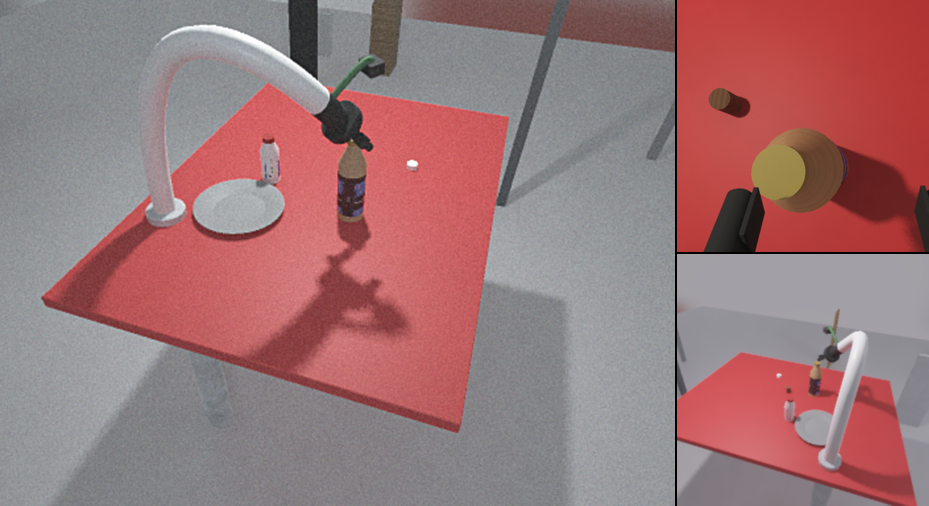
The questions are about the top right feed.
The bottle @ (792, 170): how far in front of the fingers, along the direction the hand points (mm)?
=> About 25 millimeters.
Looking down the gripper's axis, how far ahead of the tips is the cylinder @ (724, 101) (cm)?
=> About 20.6 centimeters.
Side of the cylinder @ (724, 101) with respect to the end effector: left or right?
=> Left.
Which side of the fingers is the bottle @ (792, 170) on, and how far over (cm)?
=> 2.6 centimeters to the left.
